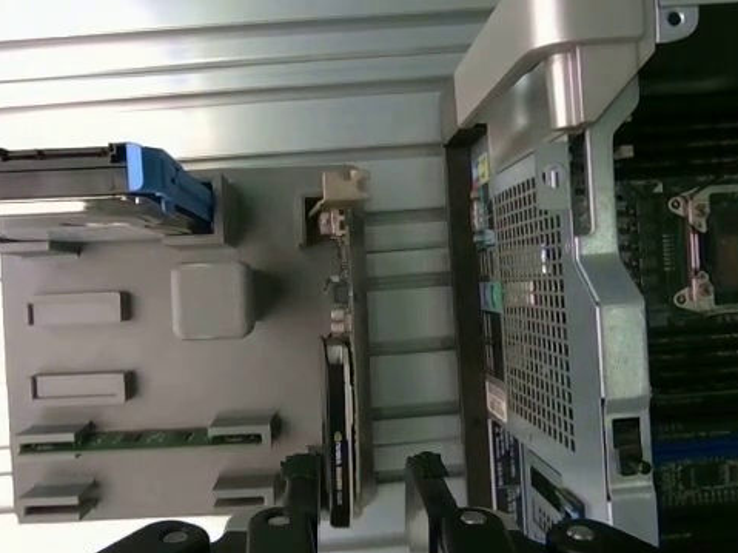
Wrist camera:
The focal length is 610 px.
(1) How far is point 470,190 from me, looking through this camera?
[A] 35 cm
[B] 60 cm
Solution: [A]
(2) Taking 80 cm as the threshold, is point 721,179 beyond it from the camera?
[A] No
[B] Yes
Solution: [A]
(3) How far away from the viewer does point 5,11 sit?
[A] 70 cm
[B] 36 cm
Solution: [B]
